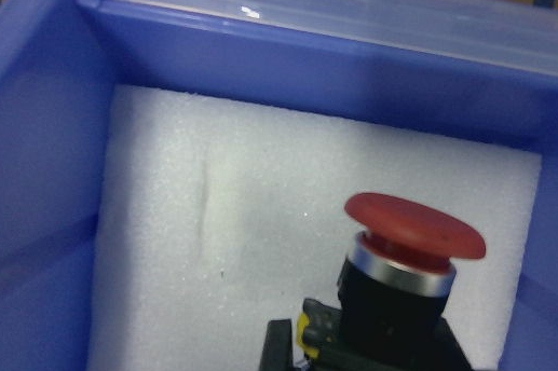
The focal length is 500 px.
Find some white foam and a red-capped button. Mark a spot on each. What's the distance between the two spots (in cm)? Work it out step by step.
White foam: pixel (226, 228), depth ≈ 19.7 cm
Red-capped button: pixel (413, 234), depth ≈ 13.8 cm
Difference in the image plane ≈ 6.3 cm
Depth difference = 19.7 - 13.8 = 5.9 cm
Total distance = √(difference in the image plane² + depth difference²) = √(6.3² + 5.9²) = 8.6 cm
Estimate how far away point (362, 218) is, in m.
0.149
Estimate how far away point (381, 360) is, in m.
0.133
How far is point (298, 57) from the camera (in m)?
0.165
